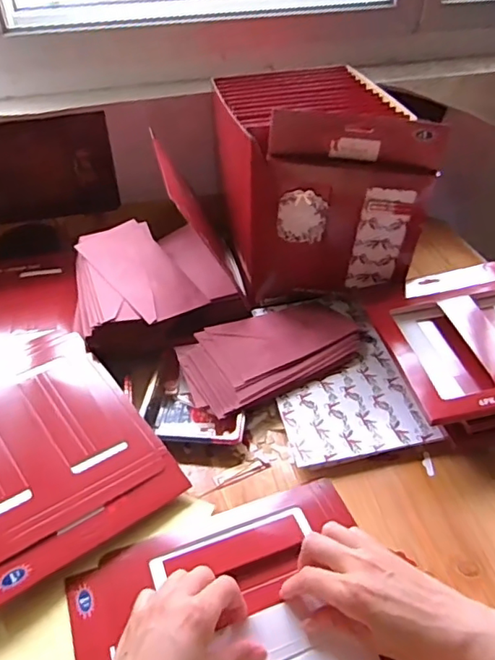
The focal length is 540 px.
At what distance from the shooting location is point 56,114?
0.748 m

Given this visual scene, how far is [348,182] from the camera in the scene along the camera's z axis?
0.644 m

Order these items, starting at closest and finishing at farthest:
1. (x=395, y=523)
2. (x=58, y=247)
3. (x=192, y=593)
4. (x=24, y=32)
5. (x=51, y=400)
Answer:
(x=192, y=593) → (x=395, y=523) → (x=51, y=400) → (x=24, y=32) → (x=58, y=247)

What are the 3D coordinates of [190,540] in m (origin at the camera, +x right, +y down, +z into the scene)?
(-0.052, 0.191, 0.493)

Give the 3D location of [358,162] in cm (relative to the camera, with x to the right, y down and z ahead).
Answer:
(12.8, -19.3, 62.7)

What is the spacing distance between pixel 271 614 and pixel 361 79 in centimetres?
65.8

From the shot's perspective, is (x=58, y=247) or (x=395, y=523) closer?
(x=395, y=523)

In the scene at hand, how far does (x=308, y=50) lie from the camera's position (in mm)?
842

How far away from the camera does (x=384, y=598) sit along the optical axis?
380mm

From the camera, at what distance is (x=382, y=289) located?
71.1 centimetres

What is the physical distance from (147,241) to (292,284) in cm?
20.0

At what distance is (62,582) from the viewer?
1.519ft

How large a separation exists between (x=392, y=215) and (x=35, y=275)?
499 mm

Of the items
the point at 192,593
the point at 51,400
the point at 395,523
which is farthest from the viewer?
the point at 51,400

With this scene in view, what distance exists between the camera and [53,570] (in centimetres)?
45.6

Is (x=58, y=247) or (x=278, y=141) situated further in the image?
(x=58, y=247)

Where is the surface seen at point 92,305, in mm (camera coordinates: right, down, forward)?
(-183, -29, 640)

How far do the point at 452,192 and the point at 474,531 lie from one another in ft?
2.027

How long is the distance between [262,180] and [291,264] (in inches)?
4.67

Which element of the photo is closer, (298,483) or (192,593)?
(192,593)

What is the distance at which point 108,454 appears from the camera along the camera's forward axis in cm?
53.4

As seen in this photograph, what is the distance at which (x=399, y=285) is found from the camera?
0.702 meters

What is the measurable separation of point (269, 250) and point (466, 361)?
0.887ft
